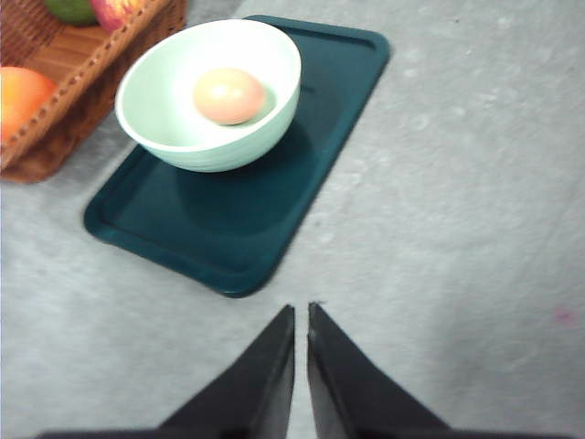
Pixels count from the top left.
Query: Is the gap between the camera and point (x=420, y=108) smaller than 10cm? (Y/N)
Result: N
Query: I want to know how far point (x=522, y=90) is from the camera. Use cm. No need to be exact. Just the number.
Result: 33
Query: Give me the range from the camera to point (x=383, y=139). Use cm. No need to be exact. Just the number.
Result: 32
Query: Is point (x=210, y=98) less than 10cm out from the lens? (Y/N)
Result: N
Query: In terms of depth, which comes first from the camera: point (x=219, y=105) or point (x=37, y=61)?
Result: point (x=219, y=105)
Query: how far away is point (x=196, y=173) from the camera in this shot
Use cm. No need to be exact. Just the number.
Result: 33
